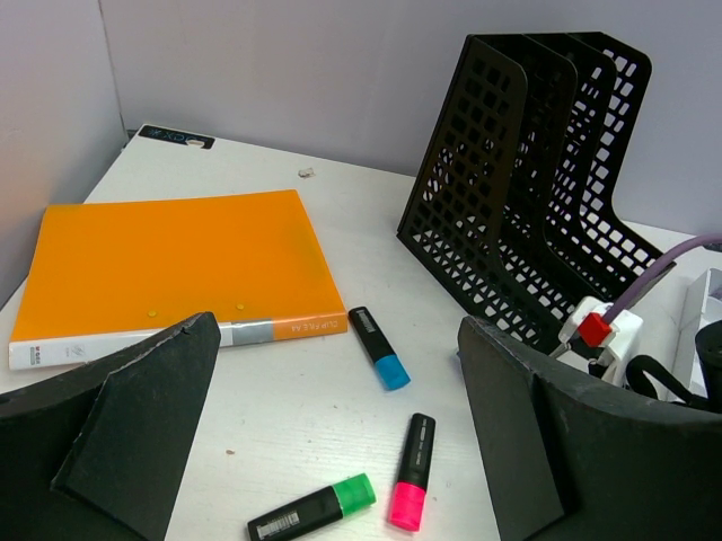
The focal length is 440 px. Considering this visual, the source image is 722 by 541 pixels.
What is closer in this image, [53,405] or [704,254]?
[53,405]

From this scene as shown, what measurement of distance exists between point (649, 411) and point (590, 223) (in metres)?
0.64

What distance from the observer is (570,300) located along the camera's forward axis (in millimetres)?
499

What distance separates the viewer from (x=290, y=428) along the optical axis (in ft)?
1.35

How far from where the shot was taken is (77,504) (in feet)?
0.25

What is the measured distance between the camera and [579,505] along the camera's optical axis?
0.236 feet

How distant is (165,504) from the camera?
112mm

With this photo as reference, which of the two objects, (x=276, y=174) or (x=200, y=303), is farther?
(x=276, y=174)

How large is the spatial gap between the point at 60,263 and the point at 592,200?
2.200 ft

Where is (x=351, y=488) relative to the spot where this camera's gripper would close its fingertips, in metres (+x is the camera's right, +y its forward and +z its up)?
(0.004, 0.221, -0.163)

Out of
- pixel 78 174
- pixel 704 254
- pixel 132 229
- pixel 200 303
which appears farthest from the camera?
pixel 704 254

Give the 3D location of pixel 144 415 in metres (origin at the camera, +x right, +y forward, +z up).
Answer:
(-0.048, 0.101, -0.032)

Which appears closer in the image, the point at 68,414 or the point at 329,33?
the point at 68,414

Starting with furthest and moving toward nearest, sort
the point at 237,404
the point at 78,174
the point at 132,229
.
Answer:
the point at 78,174, the point at 132,229, the point at 237,404

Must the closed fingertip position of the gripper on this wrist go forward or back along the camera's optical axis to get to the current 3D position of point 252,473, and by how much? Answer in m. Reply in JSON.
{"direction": "forward", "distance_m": 0.228}

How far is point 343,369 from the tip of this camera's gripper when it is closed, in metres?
0.33

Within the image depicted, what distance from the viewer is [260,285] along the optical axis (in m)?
0.50

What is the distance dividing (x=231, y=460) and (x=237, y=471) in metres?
0.01

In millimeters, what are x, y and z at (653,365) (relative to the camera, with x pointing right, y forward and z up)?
(220, 320, -67)

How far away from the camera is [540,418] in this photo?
3.35 inches

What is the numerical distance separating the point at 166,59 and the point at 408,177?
1.325 ft

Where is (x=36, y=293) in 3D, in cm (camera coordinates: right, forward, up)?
(-31.3, 43.4, -1.9)

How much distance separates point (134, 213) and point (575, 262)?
0.60 metres

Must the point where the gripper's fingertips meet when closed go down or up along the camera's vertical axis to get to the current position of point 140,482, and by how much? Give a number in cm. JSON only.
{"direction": "down", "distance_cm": 3.0}

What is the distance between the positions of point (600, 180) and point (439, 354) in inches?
13.35

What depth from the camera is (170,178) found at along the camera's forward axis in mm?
620

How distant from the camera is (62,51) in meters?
0.51
